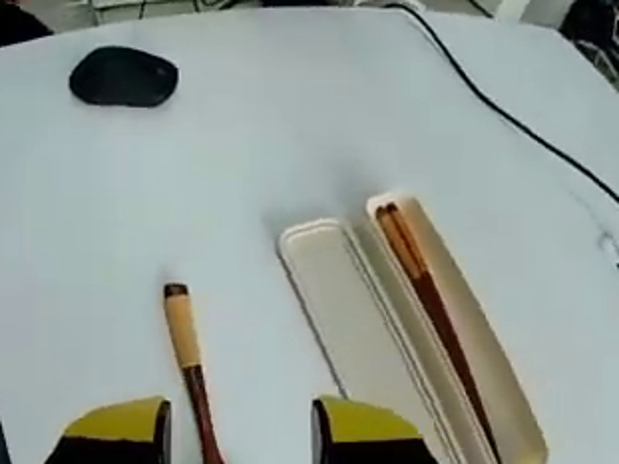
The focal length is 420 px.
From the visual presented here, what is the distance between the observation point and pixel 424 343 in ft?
0.92

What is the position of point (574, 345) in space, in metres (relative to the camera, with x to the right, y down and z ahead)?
(0.251, 0.105, 0.328)

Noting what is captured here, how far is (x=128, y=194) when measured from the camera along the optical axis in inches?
11.27

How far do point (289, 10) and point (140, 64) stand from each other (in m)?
0.26

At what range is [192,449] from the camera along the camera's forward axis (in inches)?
8.20

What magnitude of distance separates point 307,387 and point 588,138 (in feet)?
1.98

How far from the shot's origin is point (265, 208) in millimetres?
313

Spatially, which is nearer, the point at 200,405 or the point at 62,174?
the point at 200,405

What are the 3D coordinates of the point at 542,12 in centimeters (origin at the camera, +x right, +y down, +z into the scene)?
(226.1, -194.1, 310.4)

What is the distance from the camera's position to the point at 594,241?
1.377ft

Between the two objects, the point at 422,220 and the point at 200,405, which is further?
the point at 422,220

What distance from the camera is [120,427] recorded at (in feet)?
0.27

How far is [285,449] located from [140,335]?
0.11 m

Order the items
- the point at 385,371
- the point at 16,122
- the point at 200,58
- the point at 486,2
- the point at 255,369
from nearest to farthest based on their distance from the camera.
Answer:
1. the point at 255,369
2. the point at 385,371
3. the point at 16,122
4. the point at 200,58
5. the point at 486,2

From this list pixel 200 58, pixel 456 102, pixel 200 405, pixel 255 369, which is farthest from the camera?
pixel 456 102

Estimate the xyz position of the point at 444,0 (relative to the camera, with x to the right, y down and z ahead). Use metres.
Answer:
(1.098, -1.706, 2.754)

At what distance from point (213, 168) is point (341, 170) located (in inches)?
4.24

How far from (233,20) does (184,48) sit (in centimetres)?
9.2

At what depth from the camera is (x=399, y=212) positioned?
0.33 meters

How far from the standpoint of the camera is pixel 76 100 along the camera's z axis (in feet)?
1.06

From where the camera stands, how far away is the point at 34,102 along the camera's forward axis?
12.17 inches

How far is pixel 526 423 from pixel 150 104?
392 millimetres
